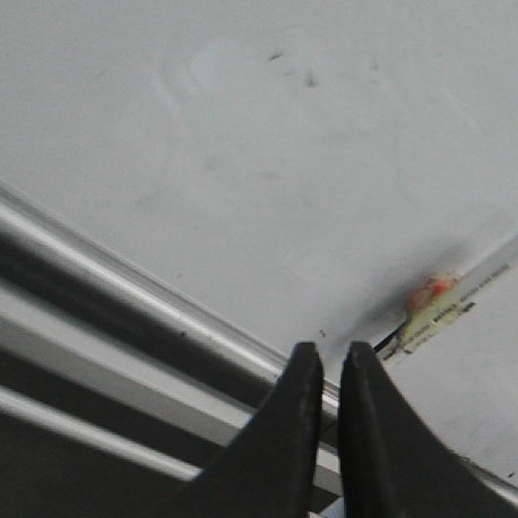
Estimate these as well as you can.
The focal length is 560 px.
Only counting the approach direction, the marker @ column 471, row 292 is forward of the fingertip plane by 15.6 centimetres.
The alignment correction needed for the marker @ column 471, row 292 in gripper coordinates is 7.2 centimetres to the right and 6.0 centimetres down.
